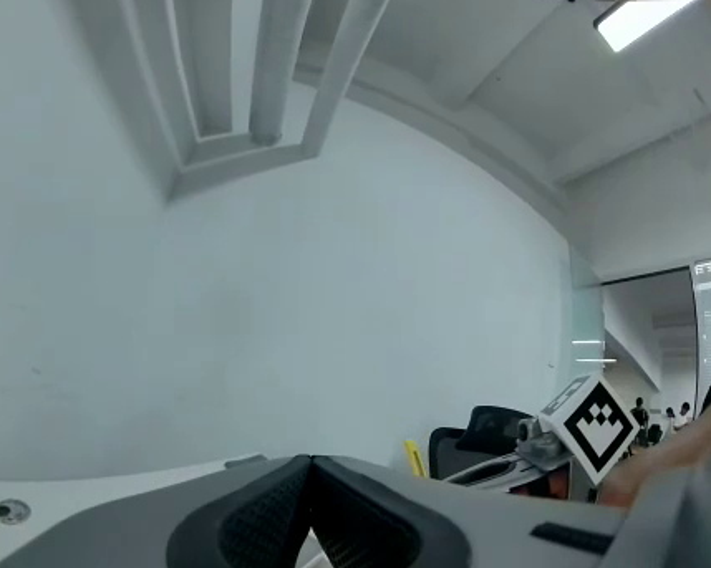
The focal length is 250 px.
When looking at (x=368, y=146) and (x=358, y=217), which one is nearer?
(x=358, y=217)

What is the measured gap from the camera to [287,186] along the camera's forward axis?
1.018m

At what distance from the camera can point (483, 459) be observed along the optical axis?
736 mm

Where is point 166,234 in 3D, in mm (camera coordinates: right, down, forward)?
(-690, -217, 779)

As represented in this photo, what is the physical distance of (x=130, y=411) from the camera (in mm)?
562

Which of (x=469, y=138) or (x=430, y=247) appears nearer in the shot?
(x=430, y=247)

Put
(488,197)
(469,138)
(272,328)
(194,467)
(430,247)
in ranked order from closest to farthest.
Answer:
1. (194,467)
2. (272,328)
3. (430,247)
4. (488,197)
5. (469,138)

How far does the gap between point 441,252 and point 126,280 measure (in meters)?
1.317

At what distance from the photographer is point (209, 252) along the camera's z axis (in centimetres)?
82.6

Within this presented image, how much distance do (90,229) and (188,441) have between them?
734 mm

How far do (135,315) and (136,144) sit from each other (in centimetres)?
56.1

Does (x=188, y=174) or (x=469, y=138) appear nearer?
(x=188, y=174)

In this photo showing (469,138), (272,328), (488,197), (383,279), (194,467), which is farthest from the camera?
(469,138)

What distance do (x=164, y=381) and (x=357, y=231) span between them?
95.2 cm

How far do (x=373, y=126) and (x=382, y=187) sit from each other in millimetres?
418

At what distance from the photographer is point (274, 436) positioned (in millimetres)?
738

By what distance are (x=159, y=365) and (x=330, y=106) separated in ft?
3.674

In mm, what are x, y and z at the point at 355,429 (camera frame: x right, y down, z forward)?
(16, 557, 860)

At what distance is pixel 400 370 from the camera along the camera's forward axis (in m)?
0.996

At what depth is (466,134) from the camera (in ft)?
6.412

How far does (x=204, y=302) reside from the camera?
77.3 cm

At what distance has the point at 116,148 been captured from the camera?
0.446 meters

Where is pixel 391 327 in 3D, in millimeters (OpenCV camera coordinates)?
(153, 175, 1029)
